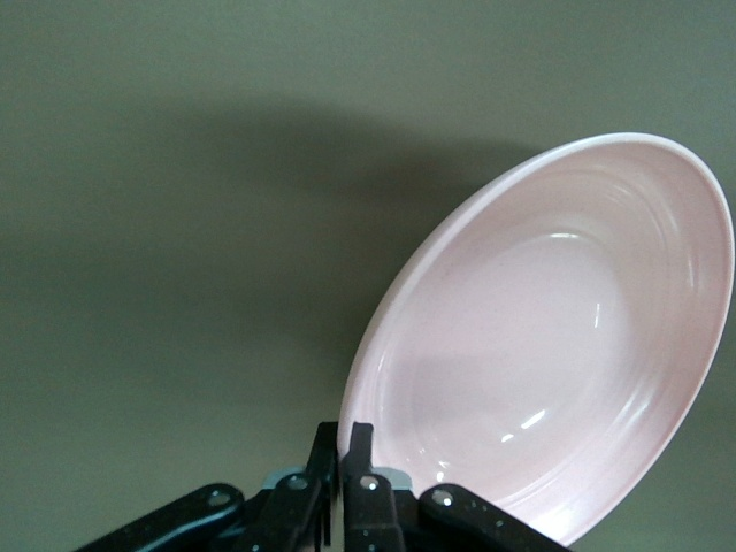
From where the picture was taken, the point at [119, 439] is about 31.9 cm away.
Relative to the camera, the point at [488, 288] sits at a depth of 17.9 cm.
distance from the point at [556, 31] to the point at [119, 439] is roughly 38.4 cm
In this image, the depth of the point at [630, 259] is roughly 18.1 cm.
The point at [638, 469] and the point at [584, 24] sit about 23.5 cm from each other.
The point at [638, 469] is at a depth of 22.6 cm.
